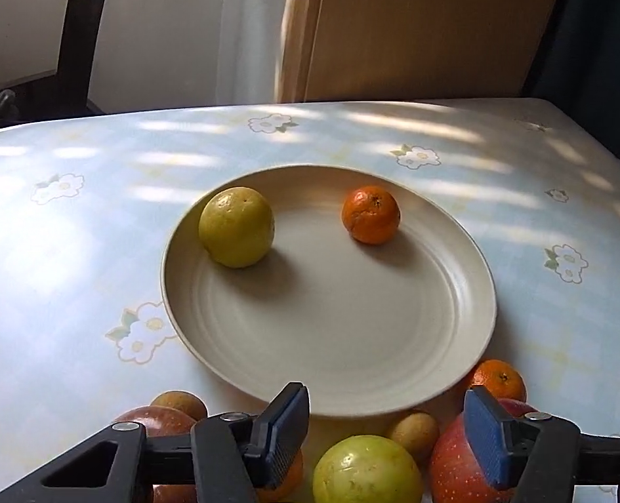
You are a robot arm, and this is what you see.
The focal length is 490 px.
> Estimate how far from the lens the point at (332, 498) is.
~7.1 inches
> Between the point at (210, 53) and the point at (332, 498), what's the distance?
~41.0 inches
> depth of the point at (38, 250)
~11.9 inches
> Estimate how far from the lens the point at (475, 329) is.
~10.5 inches
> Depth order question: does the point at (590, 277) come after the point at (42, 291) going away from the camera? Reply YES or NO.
YES
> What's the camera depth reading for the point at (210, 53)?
~40.7 inches
